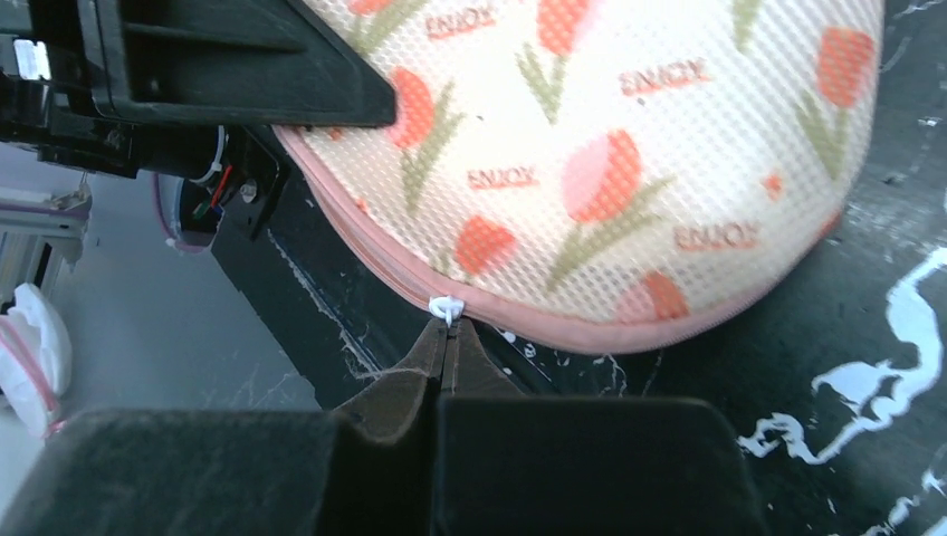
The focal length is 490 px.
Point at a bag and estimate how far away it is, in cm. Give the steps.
Position in the image: (600, 184)
Endpoints: (307, 176), (854, 176)
Apparent size = 854 - 307 = 547 px
Actual size ≈ 16.9 cm
Distance from the camera = focal length × actual size / apparent size = 490 × 16.9 / 547 = 15.1 cm
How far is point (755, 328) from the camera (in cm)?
18.4
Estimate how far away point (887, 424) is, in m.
0.160
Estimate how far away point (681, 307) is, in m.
0.138
